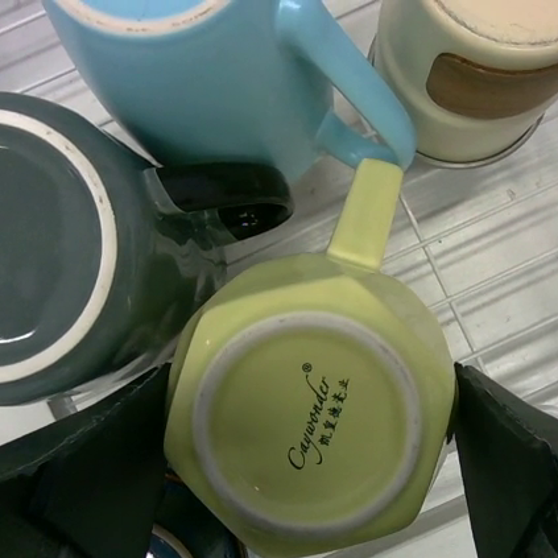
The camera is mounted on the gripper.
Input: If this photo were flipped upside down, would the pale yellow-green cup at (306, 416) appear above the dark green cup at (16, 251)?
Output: Yes.
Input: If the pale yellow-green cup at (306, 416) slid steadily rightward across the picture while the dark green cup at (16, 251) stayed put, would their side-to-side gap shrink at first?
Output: No.
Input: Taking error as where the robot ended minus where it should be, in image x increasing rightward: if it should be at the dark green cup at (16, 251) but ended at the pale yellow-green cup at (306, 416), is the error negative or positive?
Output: Positive.
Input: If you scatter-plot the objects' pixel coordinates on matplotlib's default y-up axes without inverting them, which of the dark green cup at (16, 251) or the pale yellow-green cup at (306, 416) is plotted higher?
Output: The pale yellow-green cup.
